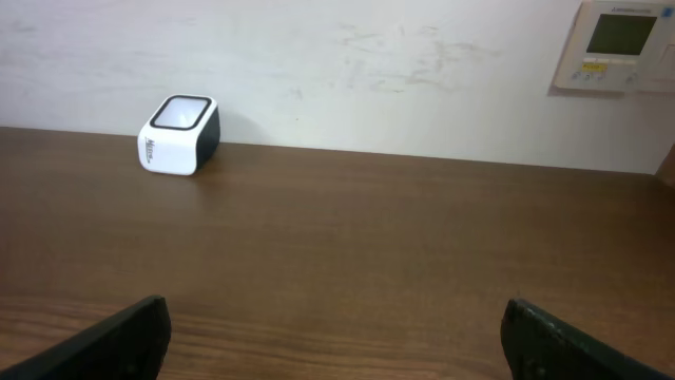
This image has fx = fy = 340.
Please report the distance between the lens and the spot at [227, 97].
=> 59 cm
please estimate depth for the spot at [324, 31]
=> 53 cm
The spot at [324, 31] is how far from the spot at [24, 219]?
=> 47 cm
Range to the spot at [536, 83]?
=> 55 cm
